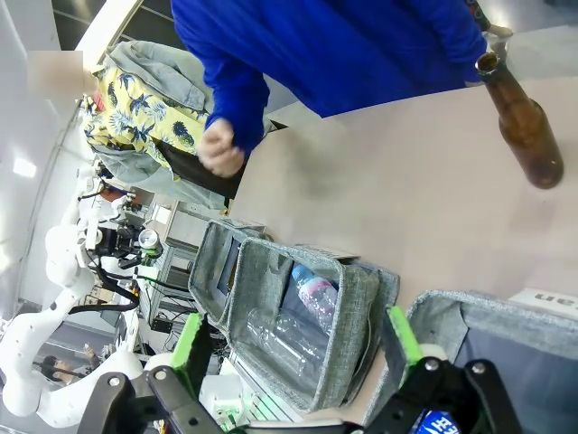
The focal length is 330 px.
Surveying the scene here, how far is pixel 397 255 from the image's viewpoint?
1.515 ft

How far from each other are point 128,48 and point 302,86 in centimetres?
72.7

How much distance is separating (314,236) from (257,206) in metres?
0.292

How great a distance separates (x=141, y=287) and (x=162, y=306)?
214mm

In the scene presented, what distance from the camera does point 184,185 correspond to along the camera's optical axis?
1209 millimetres

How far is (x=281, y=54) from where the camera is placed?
57.9 cm

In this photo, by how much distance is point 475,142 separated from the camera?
400 millimetres

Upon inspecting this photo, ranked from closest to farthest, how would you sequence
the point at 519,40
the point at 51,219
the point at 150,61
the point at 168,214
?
the point at 150,61
the point at 519,40
the point at 168,214
the point at 51,219

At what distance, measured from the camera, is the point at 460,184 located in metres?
0.405

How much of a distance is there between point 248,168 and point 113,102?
0.526 m

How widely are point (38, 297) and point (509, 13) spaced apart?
708.2 centimetres

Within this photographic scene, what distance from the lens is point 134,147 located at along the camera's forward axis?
3.575 ft

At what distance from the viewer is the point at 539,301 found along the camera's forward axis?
232mm

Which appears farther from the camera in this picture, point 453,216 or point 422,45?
point 422,45

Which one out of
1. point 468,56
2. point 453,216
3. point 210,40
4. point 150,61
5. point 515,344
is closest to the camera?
point 515,344

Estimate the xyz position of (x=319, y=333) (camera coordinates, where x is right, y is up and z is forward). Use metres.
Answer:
(0.051, -0.187, 0.534)

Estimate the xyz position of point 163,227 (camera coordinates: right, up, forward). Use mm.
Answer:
(-853, -26, 2112)

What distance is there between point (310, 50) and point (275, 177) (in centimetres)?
37.8

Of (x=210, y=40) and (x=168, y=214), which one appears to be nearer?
(x=210, y=40)

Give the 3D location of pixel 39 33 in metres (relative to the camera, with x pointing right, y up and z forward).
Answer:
(-2.491, 1.898, 2.140)

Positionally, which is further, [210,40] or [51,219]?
[51,219]

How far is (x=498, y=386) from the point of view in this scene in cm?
7.5

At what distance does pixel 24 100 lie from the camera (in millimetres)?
2544
